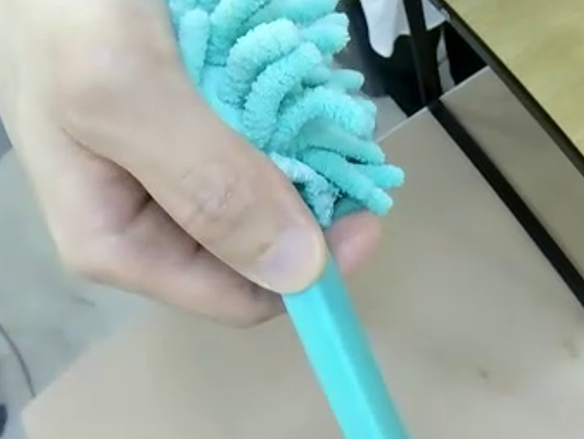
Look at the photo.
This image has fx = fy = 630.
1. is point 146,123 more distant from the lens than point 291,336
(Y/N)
N.
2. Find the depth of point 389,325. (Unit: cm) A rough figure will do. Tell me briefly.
Close to 39 cm.
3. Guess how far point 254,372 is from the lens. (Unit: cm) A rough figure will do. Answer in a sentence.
The depth is 41 cm.
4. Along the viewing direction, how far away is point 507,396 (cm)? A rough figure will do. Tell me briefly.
Depth: 36 cm.
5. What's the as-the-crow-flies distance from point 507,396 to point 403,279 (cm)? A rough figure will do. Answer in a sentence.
My estimate is 10 cm.
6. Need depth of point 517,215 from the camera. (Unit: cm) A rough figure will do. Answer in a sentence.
I'd estimate 39 cm.
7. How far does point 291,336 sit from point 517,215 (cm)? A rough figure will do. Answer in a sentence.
They're about 17 cm apart.
